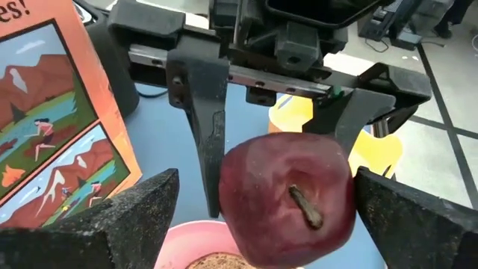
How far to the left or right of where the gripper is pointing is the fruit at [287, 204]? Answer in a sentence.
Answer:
The left/right displacement of the fruit at [287, 204] relative to the tool tip is 0.7 centimetres right.
